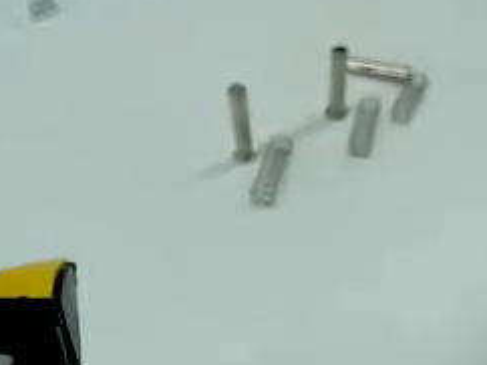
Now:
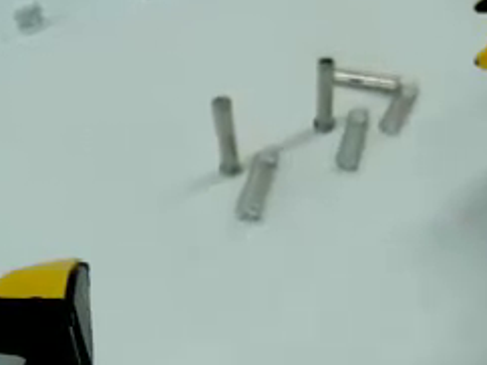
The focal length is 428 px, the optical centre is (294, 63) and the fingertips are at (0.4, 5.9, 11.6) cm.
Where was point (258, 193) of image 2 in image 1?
[271, 178]
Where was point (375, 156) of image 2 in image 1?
[386, 143]
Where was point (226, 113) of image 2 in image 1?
[241, 101]
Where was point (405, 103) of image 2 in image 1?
[415, 92]
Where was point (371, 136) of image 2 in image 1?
[382, 123]
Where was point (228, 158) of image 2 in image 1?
[242, 145]
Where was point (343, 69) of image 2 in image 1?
[355, 58]
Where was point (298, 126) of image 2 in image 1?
[310, 113]
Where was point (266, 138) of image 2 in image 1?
[278, 125]
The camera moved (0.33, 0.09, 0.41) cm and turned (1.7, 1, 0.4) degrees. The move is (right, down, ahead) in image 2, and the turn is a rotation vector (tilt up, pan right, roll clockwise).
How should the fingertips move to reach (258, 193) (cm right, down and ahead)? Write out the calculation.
Same point in image 1: (271, 178)
Lens distortion: small
Without the rotation = (271, 178) rotated by (-1.7, -1, -0.4) degrees = (264, 192)
Parallax in x = 264 - 258 = 6 px, too small to triangulate
Depth by eye ≈ 26.5 cm
Right of the camera ≈ -2.3 cm
Down from the camera ≈ 8.3 cm
From the fingertips = (right, down, depth) - fingertips = (-2.3, 8.3, 26.5) - (0.4, 5.9, 11.6) = (-2.7, 2.4, 14.9) cm
Between the fingers? no
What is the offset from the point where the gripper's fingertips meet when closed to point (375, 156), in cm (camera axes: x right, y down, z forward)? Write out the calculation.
Same point in image 1: (386, 143)
Lens distortion: small
Without the rotation = (386, 143) rotated by (-1.7, -1, -0.4) degrees = (379, 155)
Parallax in x = 379 - 375 = 4 px, too small to triangulate
Depth by eye ≈ 29.4 cm
Right of the camera ≈ 5.7 cm
Down from the camera ≈ 6.6 cm
From the fingertips = (right, down, depth) - fingertips = (5.7, 6.6, 29.4) - (0.4, 5.9, 11.6) = (5.3, 0.7, 17.8) cm
Between the fingers? no
